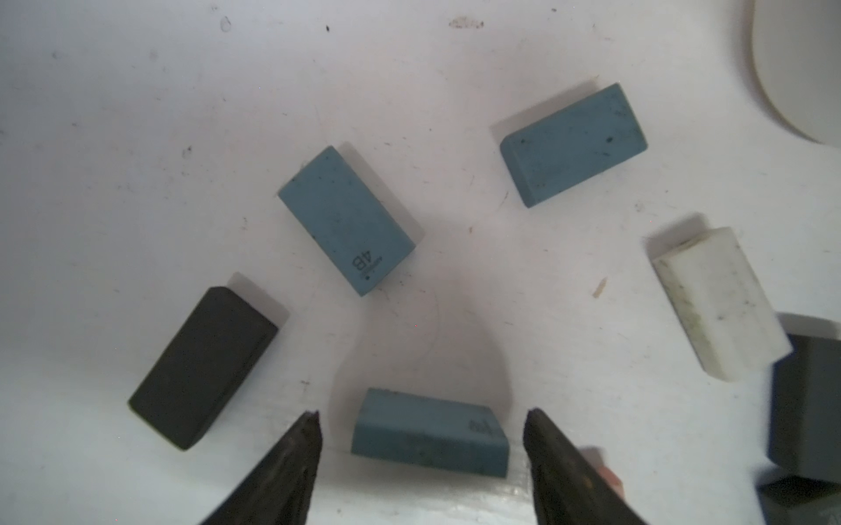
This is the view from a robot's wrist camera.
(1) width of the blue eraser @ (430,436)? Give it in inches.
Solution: 0.9 inches
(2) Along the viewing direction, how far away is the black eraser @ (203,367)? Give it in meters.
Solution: 0.098 meters
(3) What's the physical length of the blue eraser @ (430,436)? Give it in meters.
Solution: 0.044 meters
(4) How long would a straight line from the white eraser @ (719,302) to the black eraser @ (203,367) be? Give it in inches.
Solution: 6.8 inches
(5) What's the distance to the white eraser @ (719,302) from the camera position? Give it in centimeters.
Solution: 9.9 centimeters
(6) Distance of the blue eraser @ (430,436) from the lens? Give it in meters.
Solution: 0.085 meters
